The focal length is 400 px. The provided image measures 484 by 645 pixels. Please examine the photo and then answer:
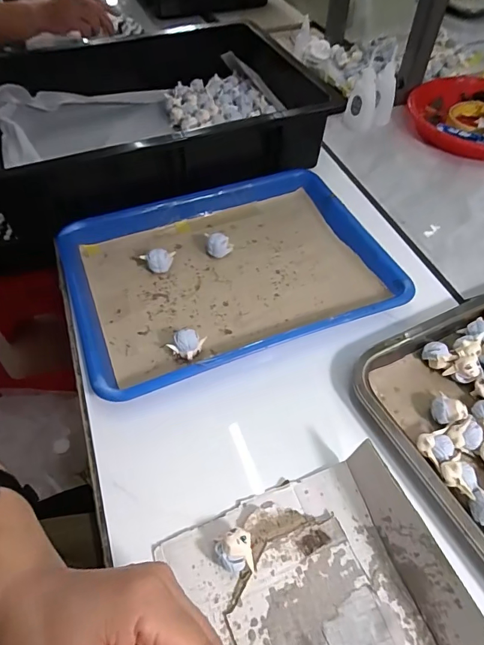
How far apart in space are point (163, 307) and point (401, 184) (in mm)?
362

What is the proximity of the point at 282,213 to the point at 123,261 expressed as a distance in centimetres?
20.9

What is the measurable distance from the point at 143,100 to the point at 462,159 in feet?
1.82

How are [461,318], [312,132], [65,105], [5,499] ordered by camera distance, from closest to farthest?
[5,499]
[461,318]
[312,132]
[65,105]

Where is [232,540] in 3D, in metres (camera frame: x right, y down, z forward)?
(-0.007, 0.151, 0.263)

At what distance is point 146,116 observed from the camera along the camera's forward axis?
0.75 m

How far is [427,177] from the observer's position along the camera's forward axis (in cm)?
56.3

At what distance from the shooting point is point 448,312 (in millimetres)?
398

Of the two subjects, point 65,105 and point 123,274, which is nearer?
point 123,274

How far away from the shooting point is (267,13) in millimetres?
1252

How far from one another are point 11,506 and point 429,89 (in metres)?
0.80

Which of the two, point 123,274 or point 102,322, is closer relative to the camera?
point 102,322

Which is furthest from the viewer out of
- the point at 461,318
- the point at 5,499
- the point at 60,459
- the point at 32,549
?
the point at 60,459

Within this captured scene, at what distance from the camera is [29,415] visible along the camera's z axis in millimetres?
1055

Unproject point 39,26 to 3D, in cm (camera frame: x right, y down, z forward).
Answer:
(-61.3, -88.9, 128.3)

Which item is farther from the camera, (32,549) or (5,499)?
(5,499)

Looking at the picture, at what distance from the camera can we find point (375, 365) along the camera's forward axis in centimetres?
36.8

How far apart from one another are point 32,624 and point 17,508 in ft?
0.28

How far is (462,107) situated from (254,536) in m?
0.68

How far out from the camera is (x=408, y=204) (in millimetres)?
527

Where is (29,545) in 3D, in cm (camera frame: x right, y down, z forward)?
(-12.6, 13.3, 22.6)

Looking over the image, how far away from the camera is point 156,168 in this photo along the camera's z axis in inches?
20.27

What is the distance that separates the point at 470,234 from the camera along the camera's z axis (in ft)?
1.62
